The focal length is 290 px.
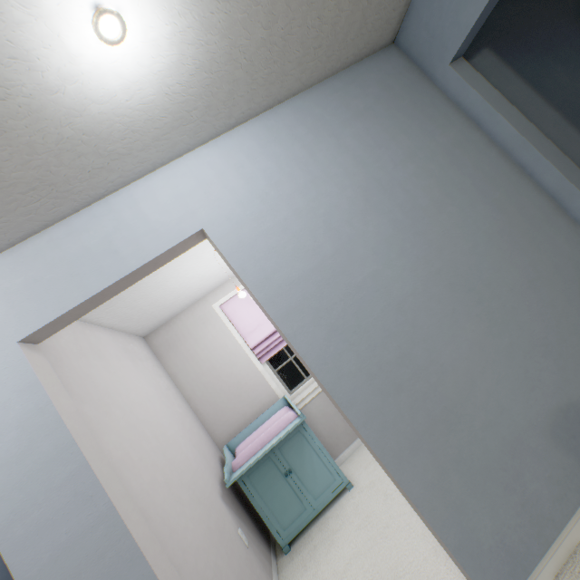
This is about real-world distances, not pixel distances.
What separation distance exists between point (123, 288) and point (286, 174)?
1.01m

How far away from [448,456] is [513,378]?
50 cm

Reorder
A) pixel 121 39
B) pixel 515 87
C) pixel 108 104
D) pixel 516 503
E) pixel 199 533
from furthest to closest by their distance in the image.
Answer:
pixel 515 87, pixel 199 533, pixel 516 503, pixel 108 104, pixel 121 39

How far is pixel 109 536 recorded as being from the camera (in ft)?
3.51

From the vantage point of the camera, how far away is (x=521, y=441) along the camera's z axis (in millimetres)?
1312

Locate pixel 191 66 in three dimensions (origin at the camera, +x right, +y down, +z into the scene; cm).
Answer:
(-39, -89, 116)

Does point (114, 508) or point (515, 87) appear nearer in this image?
point (114, 508)

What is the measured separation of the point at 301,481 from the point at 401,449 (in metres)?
1.83

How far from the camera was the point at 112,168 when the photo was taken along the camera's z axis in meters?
1.30

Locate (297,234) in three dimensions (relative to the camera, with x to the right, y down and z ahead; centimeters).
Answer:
(4, -28, 146)

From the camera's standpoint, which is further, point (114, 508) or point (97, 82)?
point (114, 508)

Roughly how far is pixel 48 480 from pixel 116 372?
44.6 inches

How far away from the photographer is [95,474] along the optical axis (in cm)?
111

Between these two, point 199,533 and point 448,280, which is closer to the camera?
point 448,280

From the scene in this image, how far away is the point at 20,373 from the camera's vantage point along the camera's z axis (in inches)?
46.3

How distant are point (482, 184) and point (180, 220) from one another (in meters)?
1.68

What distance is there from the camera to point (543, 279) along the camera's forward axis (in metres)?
1.54

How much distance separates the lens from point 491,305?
57.9 inches

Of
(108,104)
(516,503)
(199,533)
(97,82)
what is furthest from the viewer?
(199,533)

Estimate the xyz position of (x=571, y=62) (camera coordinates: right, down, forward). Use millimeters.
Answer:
(1954, -1576, 2014)

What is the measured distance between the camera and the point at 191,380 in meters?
3.31

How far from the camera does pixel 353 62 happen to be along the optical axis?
179 centimetres

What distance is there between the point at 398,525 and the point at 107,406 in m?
2.05
